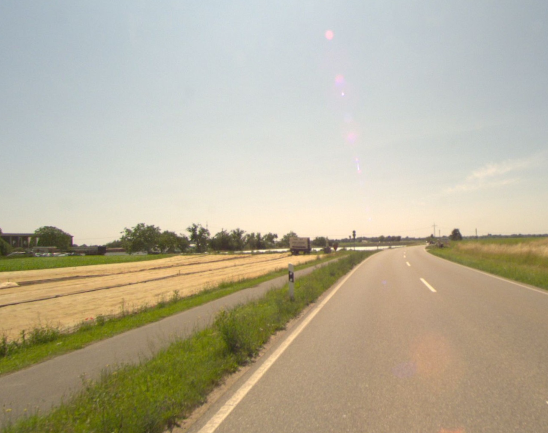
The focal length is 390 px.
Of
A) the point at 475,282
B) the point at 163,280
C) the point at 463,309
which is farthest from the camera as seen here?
the point at 163,280

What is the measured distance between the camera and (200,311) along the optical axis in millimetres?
13923

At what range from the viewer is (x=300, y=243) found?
69.7m

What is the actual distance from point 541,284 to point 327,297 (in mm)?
6797

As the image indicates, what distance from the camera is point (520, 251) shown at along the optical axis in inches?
940

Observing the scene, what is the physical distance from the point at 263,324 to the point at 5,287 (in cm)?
3335

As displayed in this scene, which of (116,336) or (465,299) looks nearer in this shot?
(465,299)

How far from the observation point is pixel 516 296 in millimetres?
9447

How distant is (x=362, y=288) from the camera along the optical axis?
43.2 feet

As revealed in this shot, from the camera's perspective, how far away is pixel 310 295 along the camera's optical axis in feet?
33.4

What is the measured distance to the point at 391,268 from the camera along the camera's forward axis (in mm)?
20556

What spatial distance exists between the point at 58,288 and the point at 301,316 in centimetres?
2664

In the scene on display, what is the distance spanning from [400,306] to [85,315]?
12.7 m

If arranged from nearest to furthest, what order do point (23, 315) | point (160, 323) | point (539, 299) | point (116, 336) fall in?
point (539, 299)
point (116, 336)
point (160, 323)
point (23, 315)

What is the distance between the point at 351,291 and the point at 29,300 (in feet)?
60.3

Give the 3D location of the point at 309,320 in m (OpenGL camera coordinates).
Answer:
(0.81, -2.18, -8.12)

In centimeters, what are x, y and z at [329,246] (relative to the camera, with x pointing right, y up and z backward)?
(1017, -527, -6668)

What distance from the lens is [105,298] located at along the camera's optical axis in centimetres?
2190

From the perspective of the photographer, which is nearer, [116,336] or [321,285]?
[116,336]

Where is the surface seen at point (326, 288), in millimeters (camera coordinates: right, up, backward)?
(1834, -2379, -12663)

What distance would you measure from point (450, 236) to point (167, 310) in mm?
60530

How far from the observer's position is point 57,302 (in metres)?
22.1

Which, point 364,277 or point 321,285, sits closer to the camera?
point 321,285
